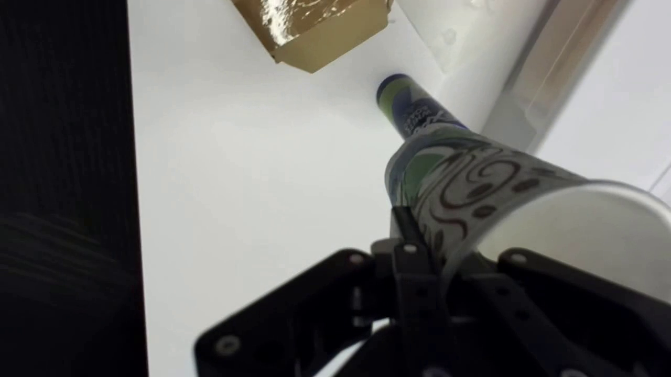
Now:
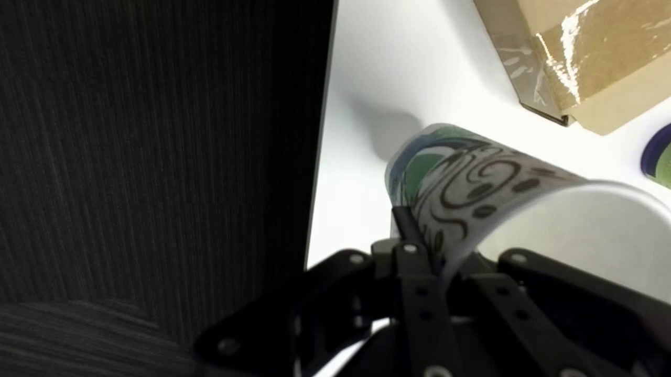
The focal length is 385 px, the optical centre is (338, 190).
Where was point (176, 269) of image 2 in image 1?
[115, 192]
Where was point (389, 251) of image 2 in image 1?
on the gripper
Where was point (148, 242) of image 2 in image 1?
[88, 164]
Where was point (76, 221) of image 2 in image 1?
[18, 138]
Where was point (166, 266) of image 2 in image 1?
[106, 188]
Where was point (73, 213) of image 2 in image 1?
[15, 130]
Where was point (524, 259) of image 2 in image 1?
on the gripper
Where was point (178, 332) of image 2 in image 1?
[118, 250]
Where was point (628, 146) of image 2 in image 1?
[366, 86]
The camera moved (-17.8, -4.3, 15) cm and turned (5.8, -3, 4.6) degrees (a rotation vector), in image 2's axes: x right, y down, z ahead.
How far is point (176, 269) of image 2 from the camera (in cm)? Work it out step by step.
Match in image 1: (115, 192)
Lens distortion: small
Corrected for the turn = (115, 192) rotated by (-5.8, 3, -4.6) degrees = (142, 247)
Parallax in x = 142 - 176 = -34 px
Pixels from centre = 142 - 338 = -196 px
Depth = (focal length * move right - pixels from centre * move ahead) / parallax = (385 * (-17.8) - (-196) * 15) / (-34) = (-6853 - (-2940)) / (-34) = -3913 / (-34) = 115.1 cm
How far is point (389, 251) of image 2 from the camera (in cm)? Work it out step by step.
Match in image 1: it moves with the camera, so can't triangulate
Depth ≈ 13.7 cm
